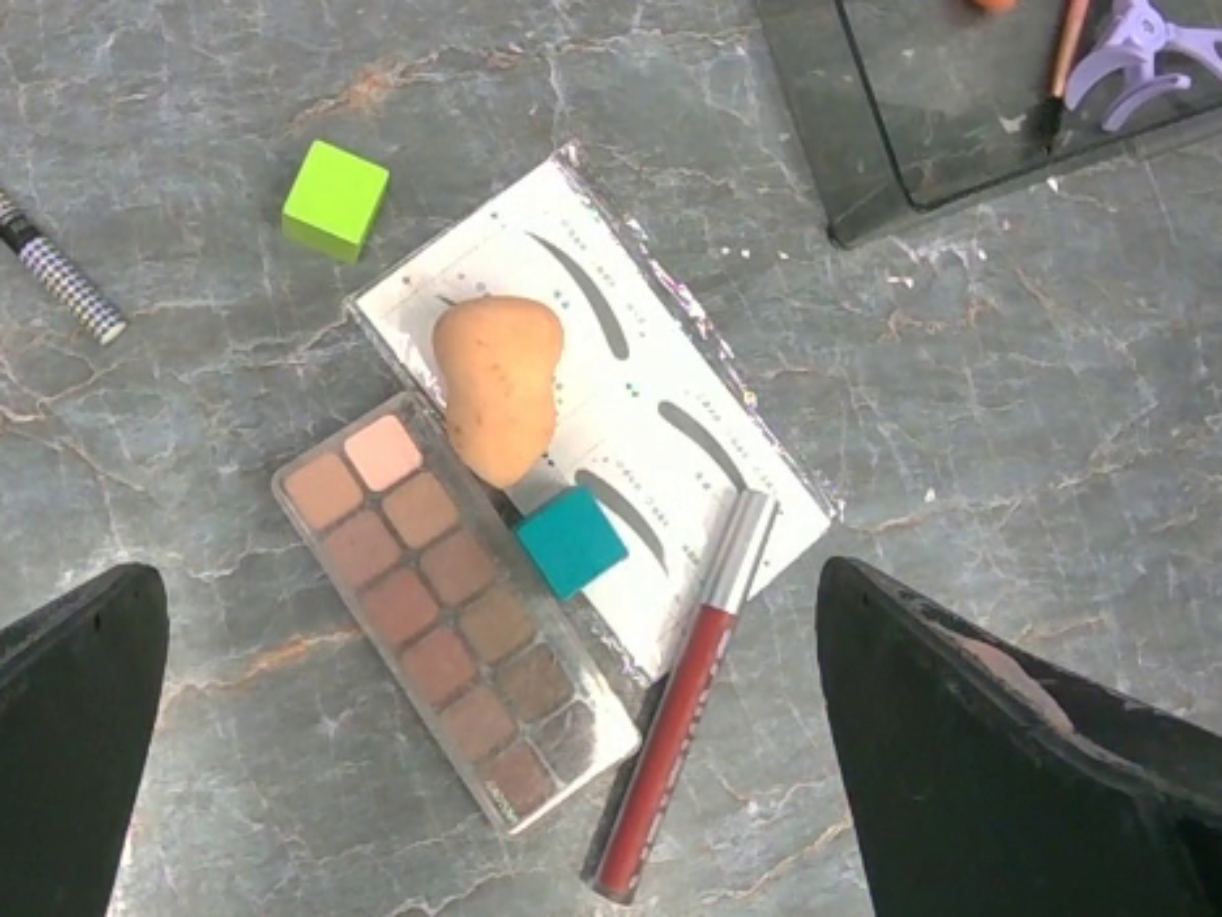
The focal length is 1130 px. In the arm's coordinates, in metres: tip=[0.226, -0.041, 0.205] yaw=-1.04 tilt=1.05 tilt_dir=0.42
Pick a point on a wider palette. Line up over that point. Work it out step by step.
Wider palette: at (387, 508)
Spot straight below the gripper: (373, 608)
Error right in the picture ≈ 0.004 m
Error up in the picture ≈ 0.030 m
Picture right, in the arm's axes = (cos(yaw), sin(yaw)) = (cos(-1.04), sin(-1.04)) = (0.506, -0.862)
Picture up, in the arm's axes = (-sin(yaw), cos(yaw)) = (0.862, 0.506)
Move = error right × picture right + error up × picture up = 0.004 × (0.506, -0.862) + 0.030 × (0.862, 0.506) = (0.028, 0.012) m
Goal = tip + move = (0.226, -0.041) + (0.028, 0.012) = (0.254, -0.029) m
Distance to move = √(0.028² + 0.012²) = 0.030 m
Lined up before moving (within 0.02 m)? 0.030 ≥ 0.02, so no
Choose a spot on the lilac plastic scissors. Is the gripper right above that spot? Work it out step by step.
Lilac plastic scissors: at (1139, 32)
Spot straight below the gripper: (373, 608)
Error right in the picture ≈ 0.265 m
Error up in the picture ≈ 0.198 m
Picture right, in the arm's axes = (cos(yaw), sin(yaw)) = (cos(-1.04), sin(-1.04)) = (0.506, -0.862)
Picture up, in the arm's axes = (-sin(yaw), cos(yaw)) = (0.862, 0.506)
Move = error right × picture right + error up × picture up = 0.265 × (0.506, -0.862) + 0.198 × (0.862, 0.506) = (0.305, -0.128) m
Goal = tip + move = (0.226, -0.041) + (0.305, -0.128) = (0.531, -0.169) m
Distance to move = √(0.305² + (-0.128)²) = 0.331 m
Lined up (within 0.02 m)? 0.331 ≥ 0.02, so no
